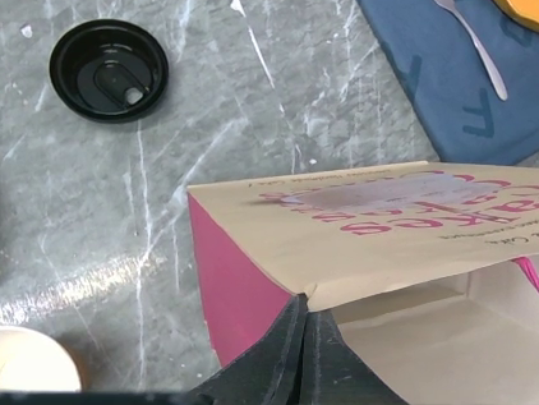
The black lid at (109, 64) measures 8.9 centimetres across.
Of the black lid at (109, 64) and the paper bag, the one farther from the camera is the black lid.
